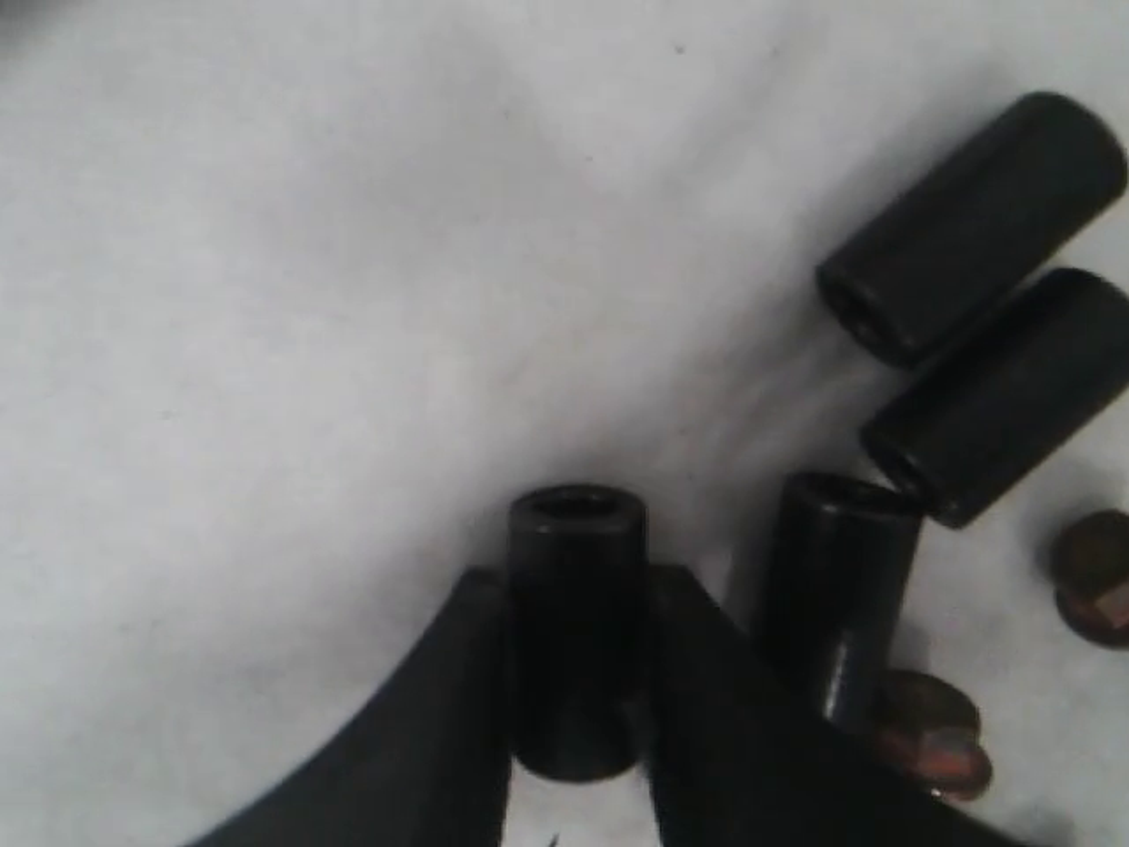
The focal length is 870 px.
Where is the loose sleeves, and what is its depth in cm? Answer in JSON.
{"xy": [971, 232], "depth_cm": 10.3}
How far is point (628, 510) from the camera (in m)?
0.109
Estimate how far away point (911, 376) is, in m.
0.126
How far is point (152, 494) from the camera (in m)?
0.117
